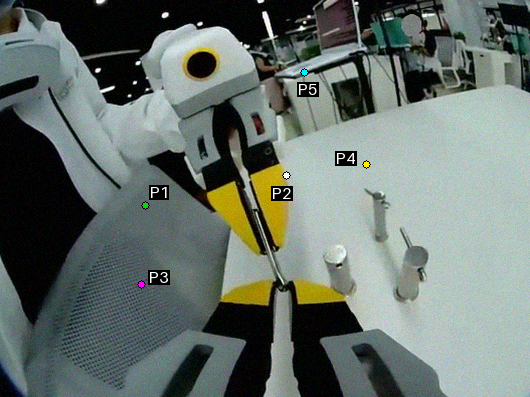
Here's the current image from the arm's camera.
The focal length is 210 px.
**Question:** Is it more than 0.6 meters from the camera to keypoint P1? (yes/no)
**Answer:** no

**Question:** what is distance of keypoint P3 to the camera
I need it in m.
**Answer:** 0.21 meters

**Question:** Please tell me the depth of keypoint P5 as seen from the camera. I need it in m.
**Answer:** 0.52 meters

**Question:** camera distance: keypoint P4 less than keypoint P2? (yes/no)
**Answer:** yes

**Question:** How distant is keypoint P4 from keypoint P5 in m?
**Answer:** 0.35 meters

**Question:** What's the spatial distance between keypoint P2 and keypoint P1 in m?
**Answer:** 0.26 meters

